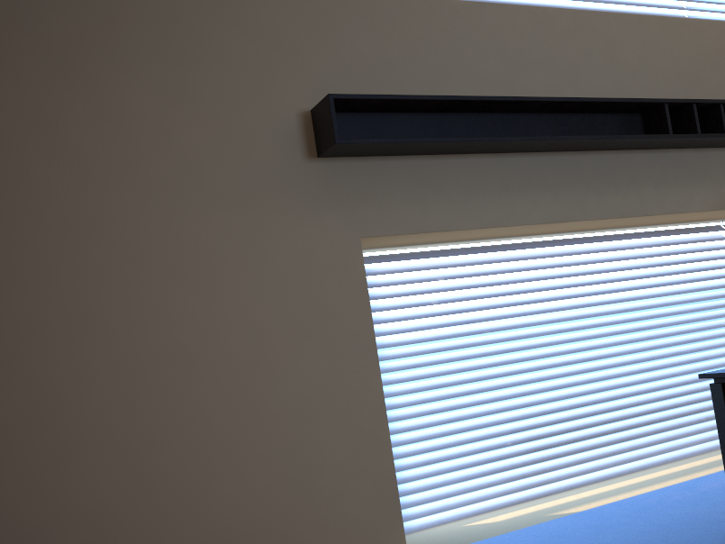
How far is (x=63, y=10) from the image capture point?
10.4 ft

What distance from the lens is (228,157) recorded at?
3.35m

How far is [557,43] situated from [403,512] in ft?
8.29

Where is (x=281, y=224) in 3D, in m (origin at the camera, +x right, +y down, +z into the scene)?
(-0.34, -0.20, 3.40)

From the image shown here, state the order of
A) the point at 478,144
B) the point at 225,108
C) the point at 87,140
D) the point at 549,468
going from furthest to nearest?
1. the point at 549,468
2. the point at 478,144
3. the point at 225,108
4. the point at 87,140

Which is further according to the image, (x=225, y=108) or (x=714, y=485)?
(x=714, y=485)

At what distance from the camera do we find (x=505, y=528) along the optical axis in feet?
11.8

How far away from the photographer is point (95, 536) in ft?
9.51

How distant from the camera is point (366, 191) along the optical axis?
3593 mm

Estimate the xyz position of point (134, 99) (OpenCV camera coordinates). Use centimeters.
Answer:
(-90, -68, 322)

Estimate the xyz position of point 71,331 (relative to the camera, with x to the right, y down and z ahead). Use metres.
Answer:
(-1.08, 0.22, 2.98)

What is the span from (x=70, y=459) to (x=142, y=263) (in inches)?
30.6

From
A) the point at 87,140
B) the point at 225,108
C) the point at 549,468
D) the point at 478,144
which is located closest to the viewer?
the point at 87,140

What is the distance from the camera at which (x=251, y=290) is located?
3296 millimetres

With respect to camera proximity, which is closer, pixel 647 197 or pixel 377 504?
pixel 377 504

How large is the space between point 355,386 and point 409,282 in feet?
2.57

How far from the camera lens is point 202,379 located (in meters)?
3.15

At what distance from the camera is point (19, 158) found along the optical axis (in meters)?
3.00

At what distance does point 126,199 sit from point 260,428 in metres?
1.05

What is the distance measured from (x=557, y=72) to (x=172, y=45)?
1.98 metres

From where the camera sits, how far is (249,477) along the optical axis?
317cm

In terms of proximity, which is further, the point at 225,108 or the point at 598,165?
the point at 598,165

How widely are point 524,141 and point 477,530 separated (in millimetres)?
1831
